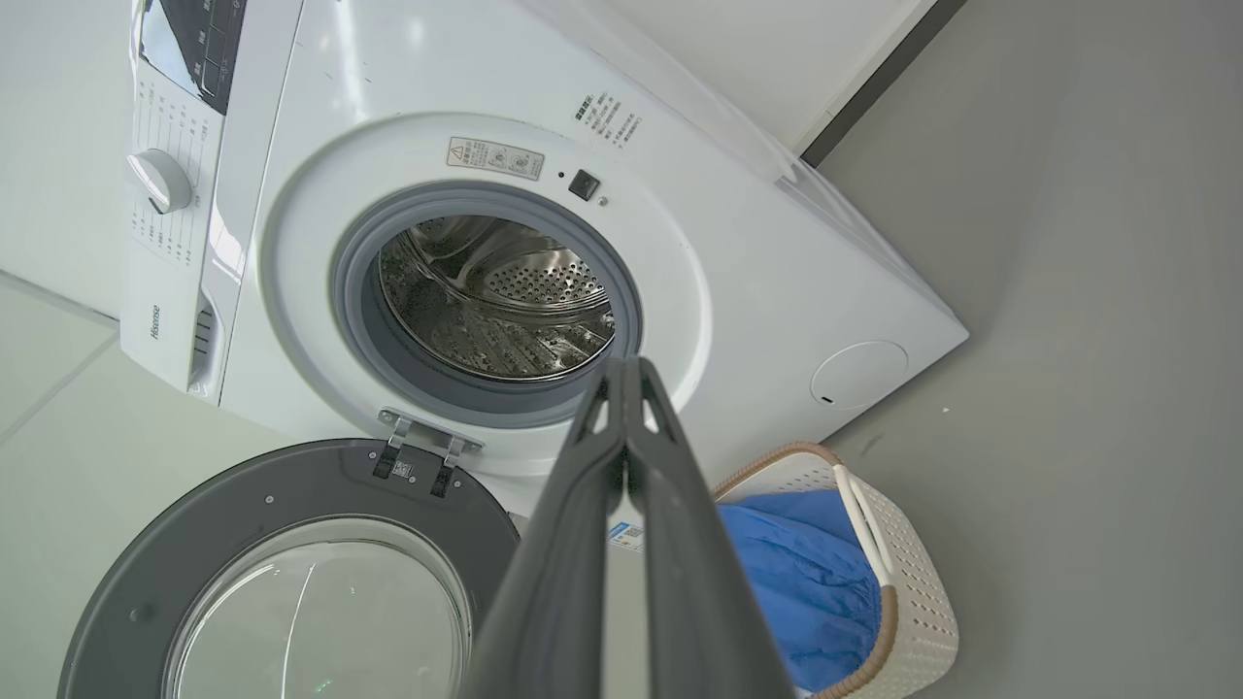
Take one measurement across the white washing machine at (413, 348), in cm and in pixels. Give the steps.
Actual span ≈ 98.1 cm
Edges: (123, 348), (952, 348)
Apparent span = 952 - 123 = 829 px
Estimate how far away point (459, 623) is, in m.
0.583
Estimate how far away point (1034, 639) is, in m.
0.401
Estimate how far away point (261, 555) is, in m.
0.512
